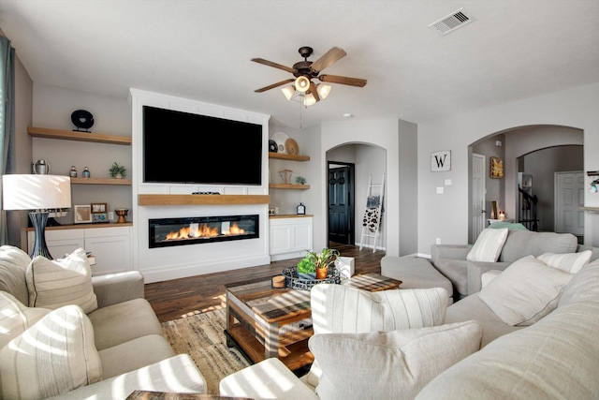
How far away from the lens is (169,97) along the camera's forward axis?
4.20 m

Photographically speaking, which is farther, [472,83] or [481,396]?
[472,83]

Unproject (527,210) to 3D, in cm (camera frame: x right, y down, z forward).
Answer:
(637, 29, 820)

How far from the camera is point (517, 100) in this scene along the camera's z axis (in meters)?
4.41

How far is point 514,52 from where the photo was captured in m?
2.96

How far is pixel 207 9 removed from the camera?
2277 mm

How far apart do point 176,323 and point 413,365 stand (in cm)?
254

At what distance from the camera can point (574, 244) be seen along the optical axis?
8.12 ft

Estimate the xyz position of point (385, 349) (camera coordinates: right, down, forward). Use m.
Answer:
(0.22, 0.38, 0.75)

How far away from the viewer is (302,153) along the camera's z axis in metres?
6.13

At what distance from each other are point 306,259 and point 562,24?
2.92m

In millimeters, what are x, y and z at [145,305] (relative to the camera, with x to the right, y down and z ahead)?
(-1081, 743, 2062)

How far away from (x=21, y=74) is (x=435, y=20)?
4.19 metres

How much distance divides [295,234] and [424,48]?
366 centimetres

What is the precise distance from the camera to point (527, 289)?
1.84 meters

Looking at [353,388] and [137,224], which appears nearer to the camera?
[353,388]

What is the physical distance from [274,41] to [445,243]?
4568 mm

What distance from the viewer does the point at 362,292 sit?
3.40ft

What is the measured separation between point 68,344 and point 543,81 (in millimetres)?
5080

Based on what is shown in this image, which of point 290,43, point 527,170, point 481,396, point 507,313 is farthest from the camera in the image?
point 527,170

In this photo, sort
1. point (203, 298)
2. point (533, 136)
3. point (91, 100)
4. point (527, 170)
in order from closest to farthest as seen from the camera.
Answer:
point (203, 298) → point (91, 100) → point (533, 136) → point (527, 170)

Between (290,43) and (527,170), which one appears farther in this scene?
(527,170)

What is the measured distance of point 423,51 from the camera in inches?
115
